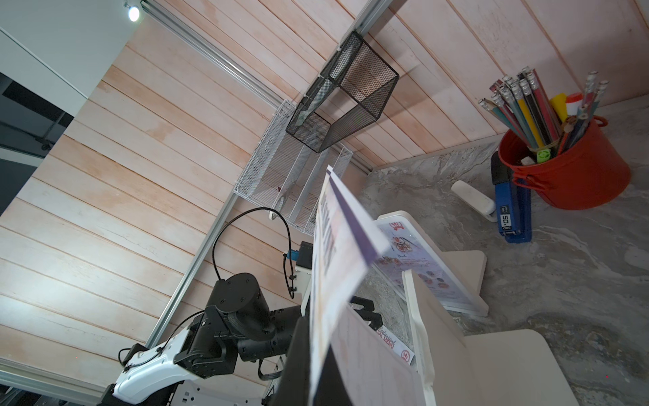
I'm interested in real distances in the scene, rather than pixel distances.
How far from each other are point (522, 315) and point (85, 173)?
3.547 feet

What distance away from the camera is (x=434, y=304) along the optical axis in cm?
29.7

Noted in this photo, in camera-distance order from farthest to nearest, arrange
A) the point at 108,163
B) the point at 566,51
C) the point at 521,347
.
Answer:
the point at 108,163, the point at 566,51, the point at 521,347

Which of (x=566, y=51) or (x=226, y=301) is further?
(x=566, y=51)

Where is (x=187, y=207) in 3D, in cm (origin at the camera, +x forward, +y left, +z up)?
(77.5, 42.3, -2.4)

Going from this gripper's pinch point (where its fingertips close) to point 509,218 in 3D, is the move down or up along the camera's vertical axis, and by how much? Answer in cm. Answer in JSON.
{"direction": "up", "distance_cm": 2.4}

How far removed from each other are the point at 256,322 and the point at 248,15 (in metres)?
0.69

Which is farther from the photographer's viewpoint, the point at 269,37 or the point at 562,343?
the point at 269,37

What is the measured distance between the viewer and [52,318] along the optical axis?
64.9cm

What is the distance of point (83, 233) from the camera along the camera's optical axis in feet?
2.23

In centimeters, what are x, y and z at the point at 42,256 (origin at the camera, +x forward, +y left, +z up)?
(64.6, 76.9, -15.2)

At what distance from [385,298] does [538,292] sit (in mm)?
300

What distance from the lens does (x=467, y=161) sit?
54.5cm

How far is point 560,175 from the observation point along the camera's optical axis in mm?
298

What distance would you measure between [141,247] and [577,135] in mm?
989

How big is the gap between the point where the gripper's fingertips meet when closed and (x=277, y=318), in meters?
0.25

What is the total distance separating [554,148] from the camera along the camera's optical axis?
30.9cm

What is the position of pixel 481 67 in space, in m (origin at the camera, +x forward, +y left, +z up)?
(0.436, -0.328, 0.238)

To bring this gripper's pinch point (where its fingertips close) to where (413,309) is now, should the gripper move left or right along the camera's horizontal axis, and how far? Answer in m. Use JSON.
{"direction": "right", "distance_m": 0.109}

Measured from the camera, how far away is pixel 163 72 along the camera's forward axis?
0.76 meters

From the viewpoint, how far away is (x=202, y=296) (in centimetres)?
78.6

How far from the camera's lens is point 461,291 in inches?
14.10

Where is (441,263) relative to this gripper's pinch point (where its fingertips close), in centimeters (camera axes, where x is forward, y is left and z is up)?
(24.6, -19.5, -3.7)

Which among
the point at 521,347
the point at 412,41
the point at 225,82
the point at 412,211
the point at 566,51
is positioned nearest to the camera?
the point at 521,347

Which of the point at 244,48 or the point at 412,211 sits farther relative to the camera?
the point at 244,48

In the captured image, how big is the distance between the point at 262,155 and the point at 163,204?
0.36 metres

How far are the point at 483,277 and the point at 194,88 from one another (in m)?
0.95
